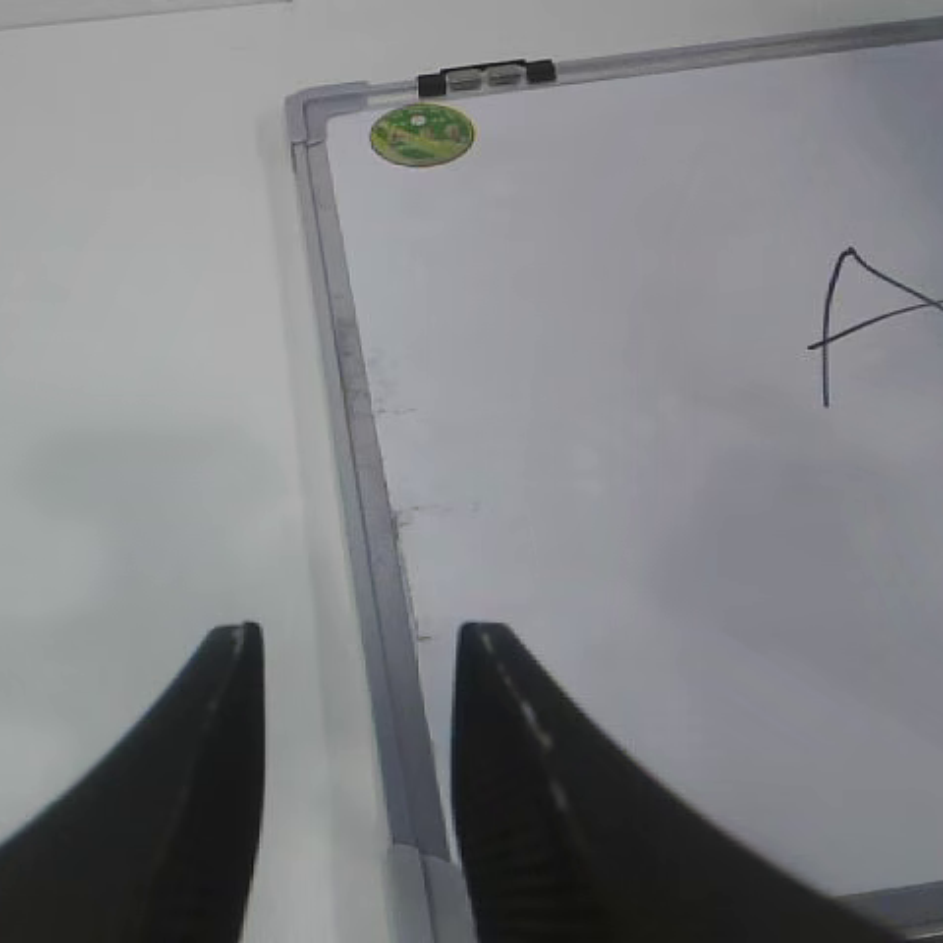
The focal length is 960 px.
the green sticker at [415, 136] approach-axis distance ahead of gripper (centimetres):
44
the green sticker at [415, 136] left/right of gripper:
right
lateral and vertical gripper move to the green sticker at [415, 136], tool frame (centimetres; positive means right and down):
[3, -4]
